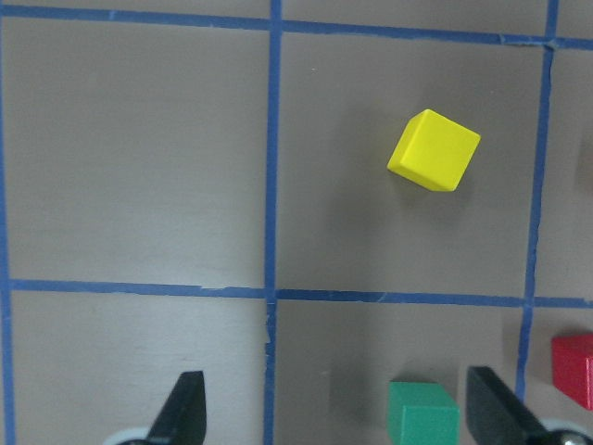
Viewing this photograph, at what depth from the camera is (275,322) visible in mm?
395

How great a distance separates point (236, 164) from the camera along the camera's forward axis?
38.2 cm

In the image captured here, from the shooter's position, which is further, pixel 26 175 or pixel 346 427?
pixel 346 427

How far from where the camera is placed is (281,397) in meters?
0.402

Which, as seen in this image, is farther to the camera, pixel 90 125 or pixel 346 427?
pixel 346 427

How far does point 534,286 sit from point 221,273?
0.290 meters

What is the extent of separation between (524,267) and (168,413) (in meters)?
0.373

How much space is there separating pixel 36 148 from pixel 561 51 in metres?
0.473

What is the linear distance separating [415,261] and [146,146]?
0.262 metres

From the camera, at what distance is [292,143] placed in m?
0.382

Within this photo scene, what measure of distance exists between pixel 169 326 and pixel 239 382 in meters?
0.083

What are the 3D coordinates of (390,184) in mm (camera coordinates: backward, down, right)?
(-388, -36, 83)

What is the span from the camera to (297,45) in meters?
0.375

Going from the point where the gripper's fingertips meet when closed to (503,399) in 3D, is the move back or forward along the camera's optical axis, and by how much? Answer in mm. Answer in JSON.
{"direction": "back", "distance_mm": 39}

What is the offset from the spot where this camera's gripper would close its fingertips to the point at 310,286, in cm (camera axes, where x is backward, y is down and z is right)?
(-23.3, -0.1, -0.2)

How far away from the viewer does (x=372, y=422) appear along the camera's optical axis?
40.7 cm

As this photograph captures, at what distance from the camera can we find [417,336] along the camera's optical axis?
40.1cm

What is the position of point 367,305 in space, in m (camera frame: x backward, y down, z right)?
(-0.397, 0.075, 0.063)

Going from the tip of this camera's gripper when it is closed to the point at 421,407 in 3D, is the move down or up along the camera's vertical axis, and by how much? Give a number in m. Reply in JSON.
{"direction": "down", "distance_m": 0.094}

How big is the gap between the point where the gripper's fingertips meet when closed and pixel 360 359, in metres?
0.254

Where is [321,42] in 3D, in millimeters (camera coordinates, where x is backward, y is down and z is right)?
(-375, -159, 20)

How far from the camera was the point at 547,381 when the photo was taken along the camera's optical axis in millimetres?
411

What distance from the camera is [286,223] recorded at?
38.8 cm

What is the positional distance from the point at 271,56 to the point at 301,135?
7.3 cm
